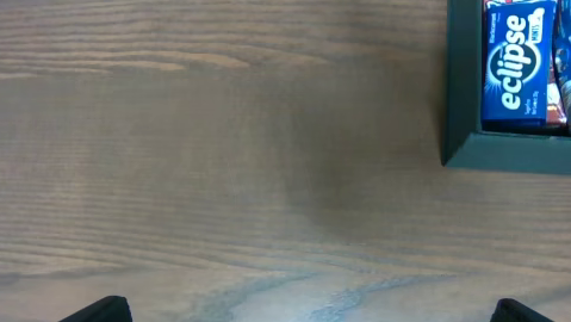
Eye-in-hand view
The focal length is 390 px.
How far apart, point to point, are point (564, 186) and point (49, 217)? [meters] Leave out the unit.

0.432

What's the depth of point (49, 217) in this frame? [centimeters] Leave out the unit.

35.4

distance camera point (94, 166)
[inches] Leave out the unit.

14.1

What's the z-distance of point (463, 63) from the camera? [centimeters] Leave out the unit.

27.4

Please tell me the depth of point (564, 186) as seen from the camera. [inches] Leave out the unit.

11.1

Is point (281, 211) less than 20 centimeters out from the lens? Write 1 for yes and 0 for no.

0

